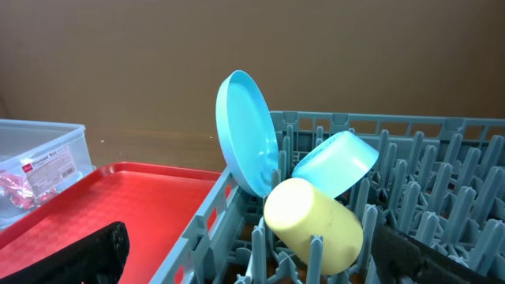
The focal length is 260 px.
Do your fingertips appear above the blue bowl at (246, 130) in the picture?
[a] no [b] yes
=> [a] no
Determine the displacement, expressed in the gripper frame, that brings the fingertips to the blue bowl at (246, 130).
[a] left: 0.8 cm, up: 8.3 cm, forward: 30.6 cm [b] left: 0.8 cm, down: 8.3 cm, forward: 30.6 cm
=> [b] left: 0.8 cm, down: 8.3 cm, forward: 30.6 cm
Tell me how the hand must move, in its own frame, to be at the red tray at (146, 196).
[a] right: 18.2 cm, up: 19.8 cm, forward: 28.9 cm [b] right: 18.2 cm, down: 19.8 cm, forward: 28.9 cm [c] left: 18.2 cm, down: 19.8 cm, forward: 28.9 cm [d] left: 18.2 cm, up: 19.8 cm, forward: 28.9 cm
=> [c] left: 18.2 cm, down: 19.8 cm, forward: 28.9 cm
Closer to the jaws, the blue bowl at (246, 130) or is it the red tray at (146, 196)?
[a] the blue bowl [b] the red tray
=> [a] the blue bowl
